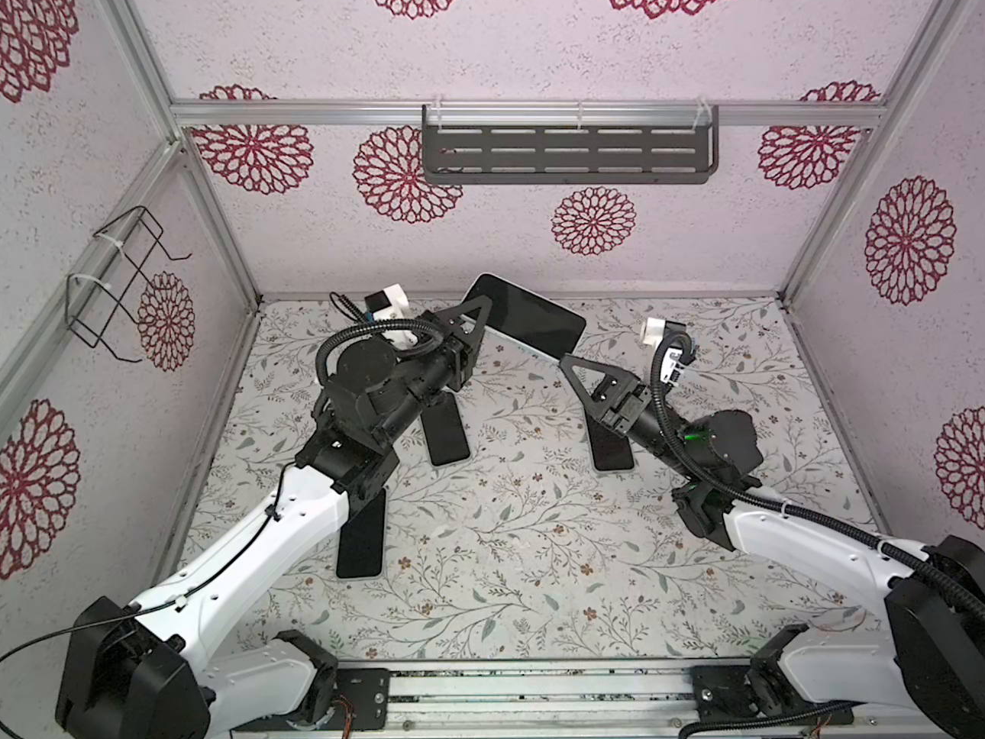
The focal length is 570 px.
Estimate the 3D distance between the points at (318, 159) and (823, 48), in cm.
85.1
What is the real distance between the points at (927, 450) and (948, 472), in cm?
4.9
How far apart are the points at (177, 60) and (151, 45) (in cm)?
3.7
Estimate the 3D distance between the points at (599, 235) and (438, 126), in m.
0.41
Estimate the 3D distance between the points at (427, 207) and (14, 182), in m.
0.62
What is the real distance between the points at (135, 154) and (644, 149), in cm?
81.5
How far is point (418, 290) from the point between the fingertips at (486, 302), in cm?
8.4
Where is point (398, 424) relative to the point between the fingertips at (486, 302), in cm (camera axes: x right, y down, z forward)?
-9.0, 13.6, -9.7
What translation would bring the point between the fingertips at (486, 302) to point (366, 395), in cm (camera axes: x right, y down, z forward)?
-10.8, 10.0, -16.7
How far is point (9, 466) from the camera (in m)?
0.66
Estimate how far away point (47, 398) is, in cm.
71.3
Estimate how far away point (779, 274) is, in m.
1.25
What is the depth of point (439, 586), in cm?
85.8
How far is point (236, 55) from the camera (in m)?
0.88
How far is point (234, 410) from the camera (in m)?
1.05
